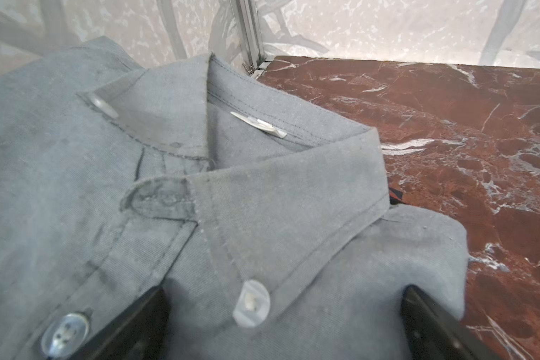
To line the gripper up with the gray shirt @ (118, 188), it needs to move 7 cm to the left.
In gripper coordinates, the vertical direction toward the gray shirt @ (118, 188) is up.
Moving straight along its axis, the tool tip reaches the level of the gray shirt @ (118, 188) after 3 cm.
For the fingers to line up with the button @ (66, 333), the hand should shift 7 cm to the left.
